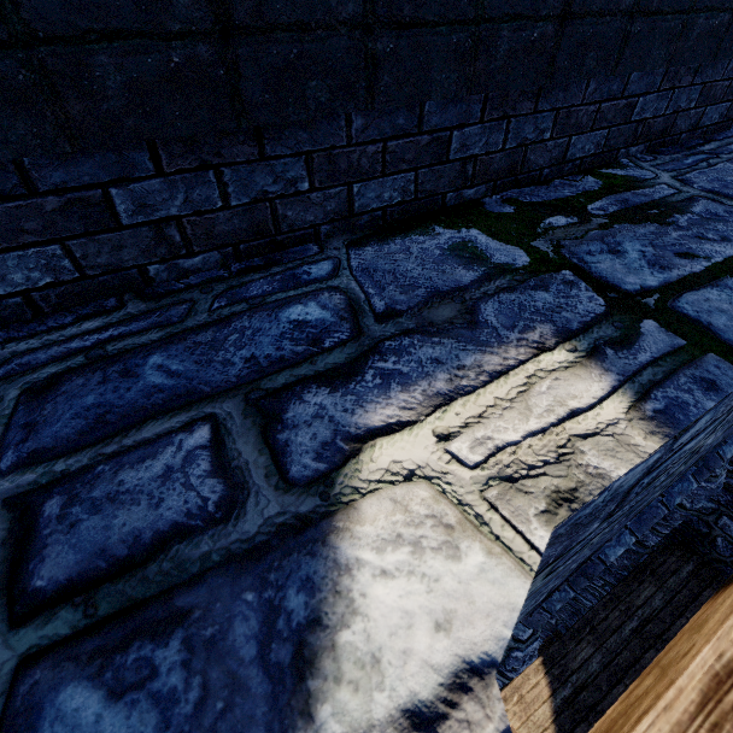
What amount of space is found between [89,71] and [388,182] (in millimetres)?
1143

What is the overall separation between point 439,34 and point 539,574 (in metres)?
2.08

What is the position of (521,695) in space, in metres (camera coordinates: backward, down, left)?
(-5.21, 4.41, -2.08)

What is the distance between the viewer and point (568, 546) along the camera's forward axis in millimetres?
1300

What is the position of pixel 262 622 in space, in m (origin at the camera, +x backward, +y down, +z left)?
(-0.70, 0.46, 0.19)

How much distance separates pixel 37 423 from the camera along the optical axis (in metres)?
1.04

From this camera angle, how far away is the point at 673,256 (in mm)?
1652

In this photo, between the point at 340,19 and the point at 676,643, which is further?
the point at 340,19

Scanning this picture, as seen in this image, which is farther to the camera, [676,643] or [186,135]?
[186,135]

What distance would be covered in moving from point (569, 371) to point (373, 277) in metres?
0.80

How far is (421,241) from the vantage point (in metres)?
1.78

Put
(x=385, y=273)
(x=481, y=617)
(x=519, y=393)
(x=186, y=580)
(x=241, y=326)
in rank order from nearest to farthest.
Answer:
(x=481, y=617) → (x=186, y=580) → (x=519, y=393) → (x=241, y=326) → (x=385, y=273)

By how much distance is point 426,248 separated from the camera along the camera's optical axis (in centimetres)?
173

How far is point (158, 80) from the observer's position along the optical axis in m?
1.18

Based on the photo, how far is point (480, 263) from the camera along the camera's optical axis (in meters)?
1.63

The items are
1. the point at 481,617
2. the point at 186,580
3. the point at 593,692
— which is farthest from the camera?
the point at 593,692

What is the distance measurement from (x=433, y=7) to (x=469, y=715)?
6.85 ft

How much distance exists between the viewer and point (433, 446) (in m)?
0.97

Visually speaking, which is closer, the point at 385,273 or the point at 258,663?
the point at 258,663

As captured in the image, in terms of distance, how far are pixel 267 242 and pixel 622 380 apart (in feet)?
4.67

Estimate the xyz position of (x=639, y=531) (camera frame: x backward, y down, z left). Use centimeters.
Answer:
(-264, 113, -187)

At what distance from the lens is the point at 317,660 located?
66cm

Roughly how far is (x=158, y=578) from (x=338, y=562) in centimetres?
35
